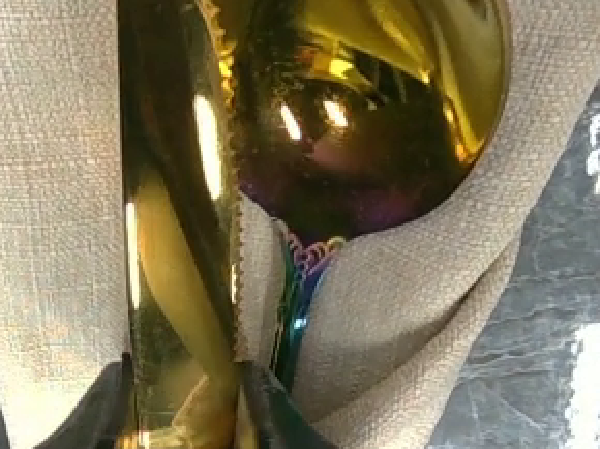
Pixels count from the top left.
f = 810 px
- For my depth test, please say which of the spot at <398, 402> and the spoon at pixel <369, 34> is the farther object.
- the spot at <398, 402>
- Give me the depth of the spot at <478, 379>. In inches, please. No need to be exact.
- 7 in
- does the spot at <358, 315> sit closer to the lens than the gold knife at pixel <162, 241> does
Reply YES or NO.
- NO
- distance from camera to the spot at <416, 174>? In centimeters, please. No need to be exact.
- 11 cm
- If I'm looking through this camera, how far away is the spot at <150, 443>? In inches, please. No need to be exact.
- 5 in
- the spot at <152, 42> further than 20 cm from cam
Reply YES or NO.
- NO
